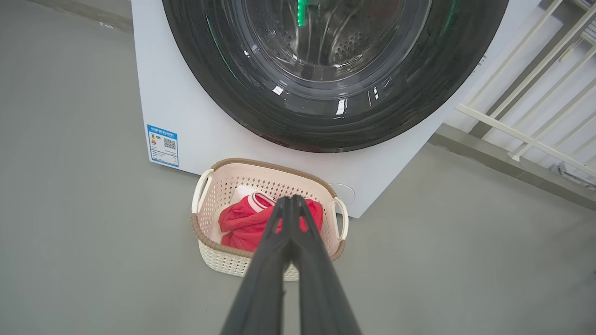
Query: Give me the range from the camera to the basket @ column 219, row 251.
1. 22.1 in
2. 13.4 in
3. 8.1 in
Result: 2.
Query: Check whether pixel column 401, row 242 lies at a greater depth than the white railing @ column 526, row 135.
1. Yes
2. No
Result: 2.
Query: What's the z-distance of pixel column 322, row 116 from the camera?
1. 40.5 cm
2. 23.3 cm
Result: 1.
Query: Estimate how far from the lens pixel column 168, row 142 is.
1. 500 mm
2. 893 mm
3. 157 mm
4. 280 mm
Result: 1.
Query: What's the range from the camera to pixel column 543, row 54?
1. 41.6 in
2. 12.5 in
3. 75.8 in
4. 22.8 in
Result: 1.
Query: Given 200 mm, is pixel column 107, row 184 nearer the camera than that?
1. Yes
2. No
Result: 2.
